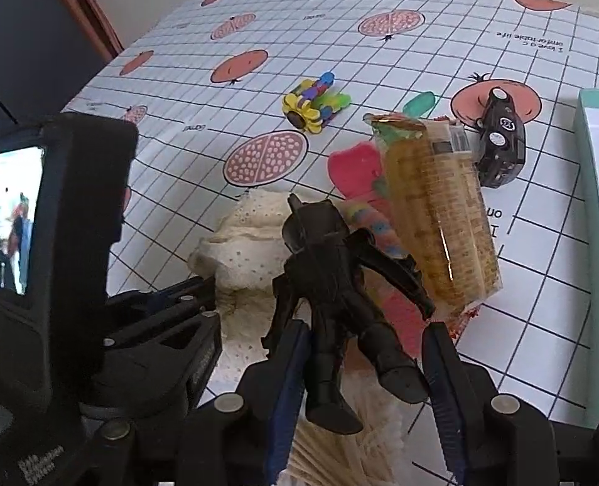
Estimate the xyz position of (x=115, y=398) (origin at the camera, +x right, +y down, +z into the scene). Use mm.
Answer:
(-52, 43, 93)

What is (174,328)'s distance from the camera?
0.152 metres

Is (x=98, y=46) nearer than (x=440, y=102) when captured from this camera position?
No

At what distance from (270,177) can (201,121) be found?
136 mm

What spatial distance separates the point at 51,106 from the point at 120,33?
40.1 centimetres

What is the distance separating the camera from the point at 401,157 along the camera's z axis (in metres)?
0.150

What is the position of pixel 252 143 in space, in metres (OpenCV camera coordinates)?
(-0.040, -0.082, 0.314)

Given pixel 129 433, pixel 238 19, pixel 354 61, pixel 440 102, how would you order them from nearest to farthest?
pixel 129 433 < pixel 440 102 < pixel 354 61 < pixel 238 19

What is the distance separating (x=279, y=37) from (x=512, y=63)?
27.1cm

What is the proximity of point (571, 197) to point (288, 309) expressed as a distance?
0.591 ft

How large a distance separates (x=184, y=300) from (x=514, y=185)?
0.197 metres

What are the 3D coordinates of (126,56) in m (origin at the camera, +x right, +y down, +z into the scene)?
(-0.341, -0.342, 0.619)

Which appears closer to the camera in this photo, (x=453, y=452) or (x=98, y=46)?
(x=453, y=452)

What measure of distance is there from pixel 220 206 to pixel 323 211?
159 millimetres

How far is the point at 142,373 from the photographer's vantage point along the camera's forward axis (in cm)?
10.9

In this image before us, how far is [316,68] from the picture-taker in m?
0.348

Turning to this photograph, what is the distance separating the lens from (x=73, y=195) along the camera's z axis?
8.8 cm

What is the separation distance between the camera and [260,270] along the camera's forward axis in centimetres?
18.9

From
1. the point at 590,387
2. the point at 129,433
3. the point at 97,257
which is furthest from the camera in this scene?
the point at 590,387

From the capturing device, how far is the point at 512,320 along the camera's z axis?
16.8 centimetres

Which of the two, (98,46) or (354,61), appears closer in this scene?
(354,61)

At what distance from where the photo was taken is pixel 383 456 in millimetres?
142

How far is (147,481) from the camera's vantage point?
0.220 ft
